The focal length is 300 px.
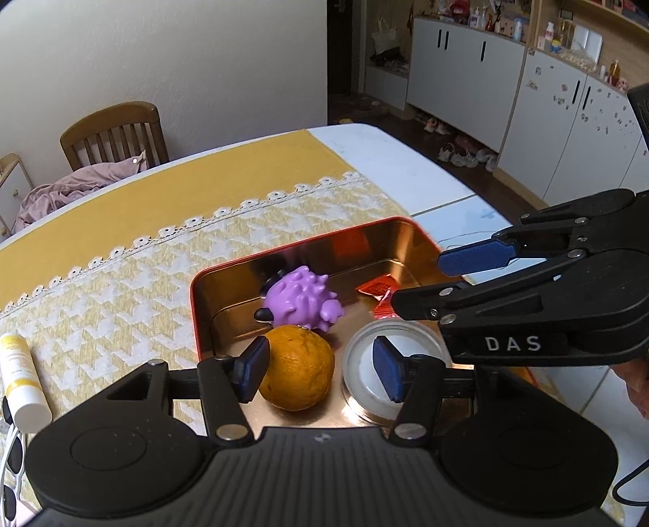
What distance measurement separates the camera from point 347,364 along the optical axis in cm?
19.0

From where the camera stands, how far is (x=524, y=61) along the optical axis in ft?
3.709

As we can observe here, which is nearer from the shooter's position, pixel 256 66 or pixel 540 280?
pixel 540 280

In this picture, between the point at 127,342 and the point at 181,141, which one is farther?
the point at 181,141

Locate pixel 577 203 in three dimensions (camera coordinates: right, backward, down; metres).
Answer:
(0.149, -0.127, -0.039)

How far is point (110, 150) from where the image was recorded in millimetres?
822

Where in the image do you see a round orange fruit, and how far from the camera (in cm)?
(298,367), 16.4 cm

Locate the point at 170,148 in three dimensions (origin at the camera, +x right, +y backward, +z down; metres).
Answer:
(-0.567, -0.976, -0.459)

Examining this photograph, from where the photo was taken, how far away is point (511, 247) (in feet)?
0.467

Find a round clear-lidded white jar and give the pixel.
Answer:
(363, 368)

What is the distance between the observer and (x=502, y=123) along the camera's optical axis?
1501mm

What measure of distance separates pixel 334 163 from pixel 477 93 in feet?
6.032

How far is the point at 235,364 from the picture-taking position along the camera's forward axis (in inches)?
4.35

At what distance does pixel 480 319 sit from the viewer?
0.093m

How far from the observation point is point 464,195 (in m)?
0.374

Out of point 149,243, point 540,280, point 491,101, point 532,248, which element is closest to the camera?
point 540,280

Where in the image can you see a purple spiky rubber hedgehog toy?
[302, 298]

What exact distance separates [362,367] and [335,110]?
2.566 m

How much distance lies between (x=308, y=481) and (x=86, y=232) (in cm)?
44.0

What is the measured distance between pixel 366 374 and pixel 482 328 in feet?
0.363
